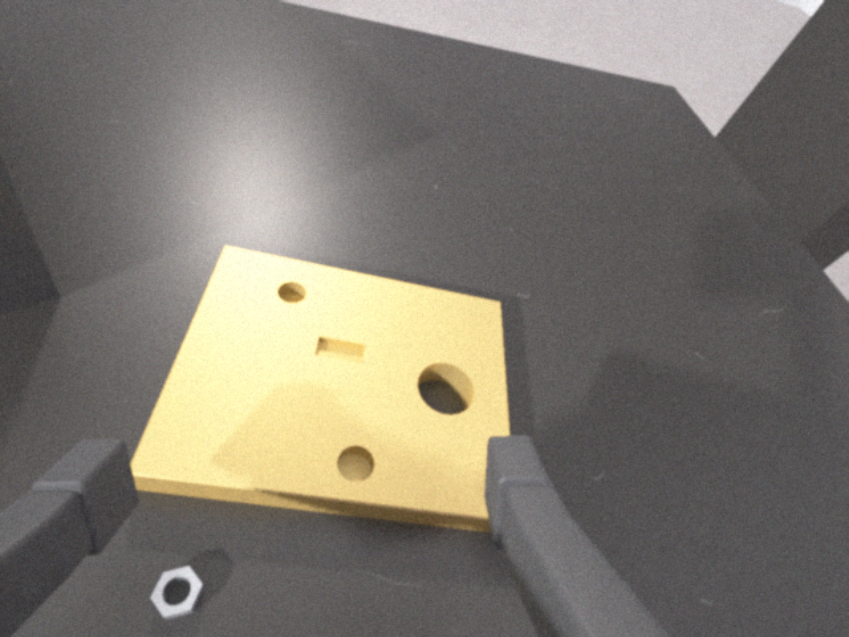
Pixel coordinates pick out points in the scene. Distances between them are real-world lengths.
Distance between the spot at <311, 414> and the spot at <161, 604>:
6 cm
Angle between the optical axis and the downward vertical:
40°
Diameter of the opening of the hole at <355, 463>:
1 cm
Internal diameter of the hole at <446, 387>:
2 cm
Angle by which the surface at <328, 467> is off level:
0°
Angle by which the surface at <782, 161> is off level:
90°
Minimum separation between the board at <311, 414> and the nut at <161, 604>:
2 cm
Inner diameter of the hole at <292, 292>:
1 cm
